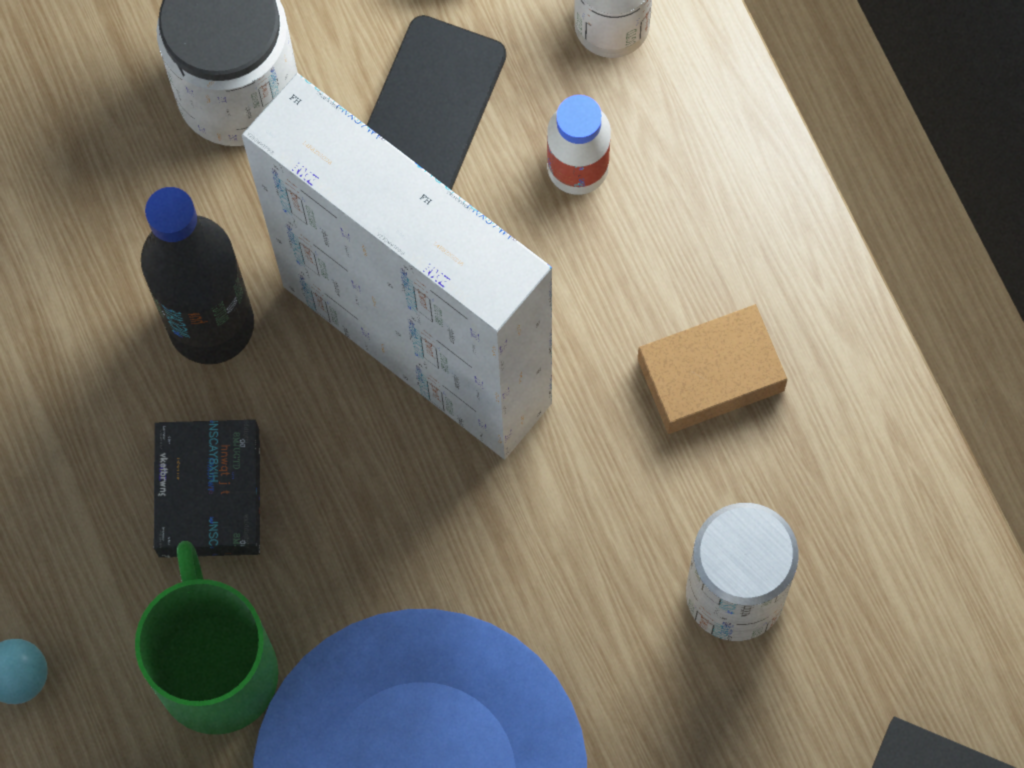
Operator: Straight-line distance, the box at x=207, y=487 to the can at x=741, y=571? Measure in meters. Just the number.
Robot: 0.37
Operator: Quick one: depth of point x=538, y=153? Measure in meters. Just the number.
Robot: 2.10
Operator: Distance of the phone at x=437, y=94 from the lens? Measure in meters. Just the number.
Robot: 2.10
Operator: Let me know the depth of the can at x=741, y=571. Measure in meters. Just the number.
Robot: 1.89
Operator: Is distance camera to point x=322, y=616 smaller than 4 m? Answer yes or no.
Robot: Yes
